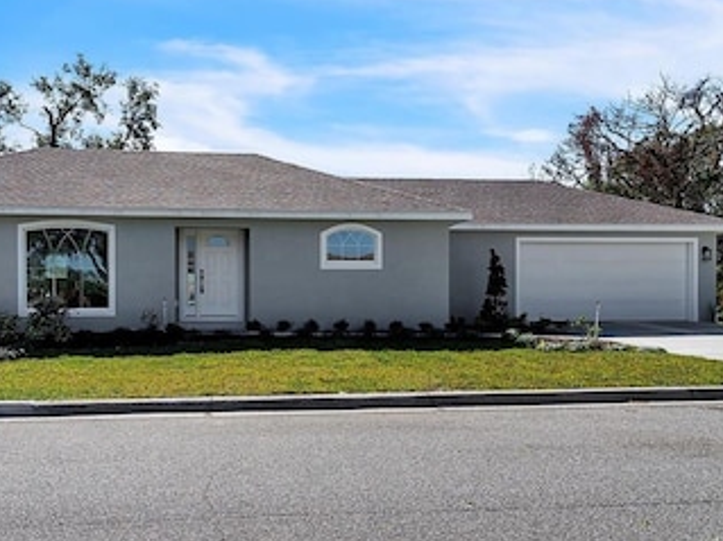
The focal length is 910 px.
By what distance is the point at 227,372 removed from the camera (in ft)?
38.4

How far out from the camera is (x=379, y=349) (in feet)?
48.5

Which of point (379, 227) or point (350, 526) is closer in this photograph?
point (350, 526)

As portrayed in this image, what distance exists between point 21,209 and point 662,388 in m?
10.8

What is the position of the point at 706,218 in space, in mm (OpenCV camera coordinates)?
(8184, -1222, 22969)

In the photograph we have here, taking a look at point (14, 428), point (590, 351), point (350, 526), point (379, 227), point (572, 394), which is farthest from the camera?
point (379, 227)

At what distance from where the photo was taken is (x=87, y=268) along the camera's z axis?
16.5 metres

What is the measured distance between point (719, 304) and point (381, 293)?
11.7 meters

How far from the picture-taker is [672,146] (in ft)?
127

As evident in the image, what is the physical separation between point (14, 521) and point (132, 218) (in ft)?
38.9

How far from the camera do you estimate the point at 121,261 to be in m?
16.5

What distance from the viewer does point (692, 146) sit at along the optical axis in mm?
38560

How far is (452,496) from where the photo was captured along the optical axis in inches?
230

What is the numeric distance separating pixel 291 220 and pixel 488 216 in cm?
592

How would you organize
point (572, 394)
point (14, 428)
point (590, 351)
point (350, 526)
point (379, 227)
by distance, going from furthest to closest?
1. point (379, 227)
2. point (590, 351)
3. point (572, 394)
4. point (14, 428)
5. point (350, 526)

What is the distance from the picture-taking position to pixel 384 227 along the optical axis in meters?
17.8

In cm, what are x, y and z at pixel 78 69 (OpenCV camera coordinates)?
(-1202, -856, 3776)

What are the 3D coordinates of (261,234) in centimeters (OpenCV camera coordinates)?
(-191, -68, 1719)

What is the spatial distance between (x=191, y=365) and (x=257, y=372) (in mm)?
1293

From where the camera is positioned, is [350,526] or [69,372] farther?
[69,372]

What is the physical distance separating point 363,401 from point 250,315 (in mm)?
7655

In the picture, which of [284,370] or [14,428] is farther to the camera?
[284,370]

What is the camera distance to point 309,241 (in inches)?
686
